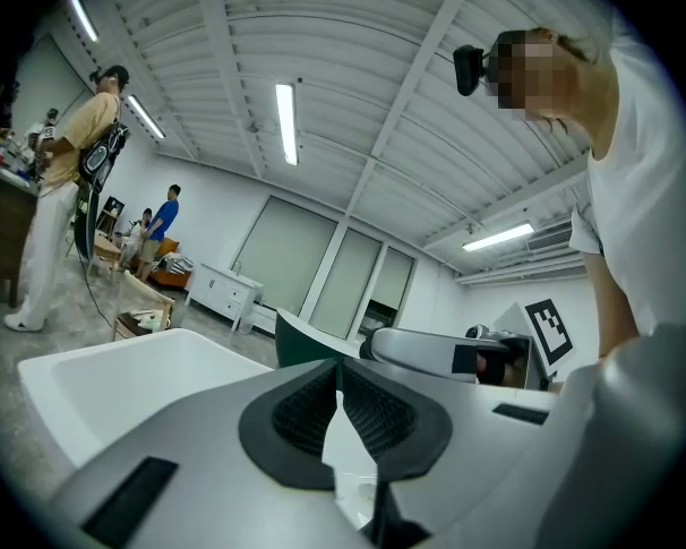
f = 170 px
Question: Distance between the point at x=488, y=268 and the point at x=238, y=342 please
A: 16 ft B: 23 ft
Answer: A

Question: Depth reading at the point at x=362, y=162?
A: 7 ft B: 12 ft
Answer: A

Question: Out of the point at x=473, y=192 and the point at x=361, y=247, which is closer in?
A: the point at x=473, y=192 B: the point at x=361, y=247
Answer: A

